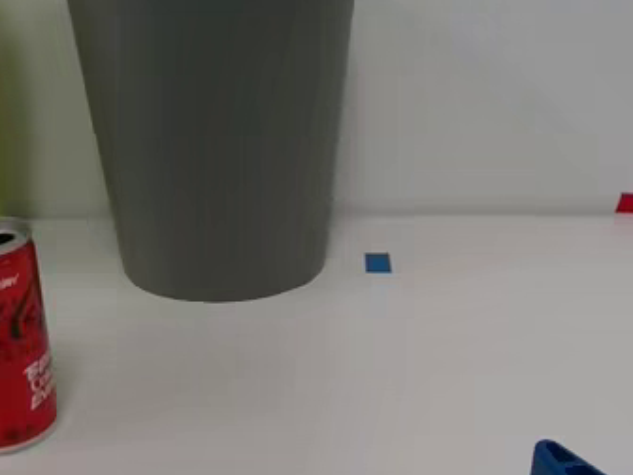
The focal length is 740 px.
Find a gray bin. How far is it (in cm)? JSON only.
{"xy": [215, 110], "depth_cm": 45.3}
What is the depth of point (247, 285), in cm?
50.8
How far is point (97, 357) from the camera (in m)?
0.44
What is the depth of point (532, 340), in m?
0.45
